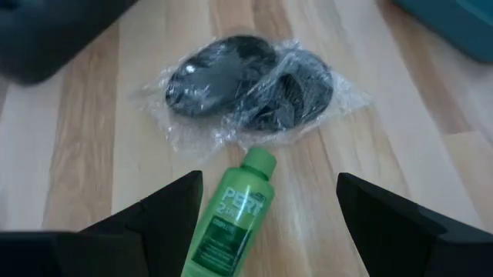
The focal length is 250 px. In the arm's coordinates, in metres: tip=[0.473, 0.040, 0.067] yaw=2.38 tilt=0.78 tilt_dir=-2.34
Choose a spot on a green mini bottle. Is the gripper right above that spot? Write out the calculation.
Green mini bottle: at (228, 226)
Spot straight below the gripper: (261, 205)
Offset right in the image: about -0.021 m
Offset up in the image: about -0.013 m
Image right, in the arm's axes = (cos(yaw), sin(yaw)) = (cos(2.38), sin(2.38)) = (-0.724, 0.690)
Image up, in the arm's axes = (-sin(yaw), cos(yaw)) = (-0.690, -0.724)
Move = offset right * image right + offset up * image up = -0.021 * (-0.724, 0.690) + (-0.013) * (-0.690, -0.724) = (0.024, -0.005) m
New position = tip + move = (0.473, 0.040) + (0.024, -0.005) = (0.497, 0.035) m
Distance to move = sqrt(0.024^2 + (-0.005)^2) = 0.025 m
Lined up (within 0.02 m)? 0.025 >= 0.02, so no
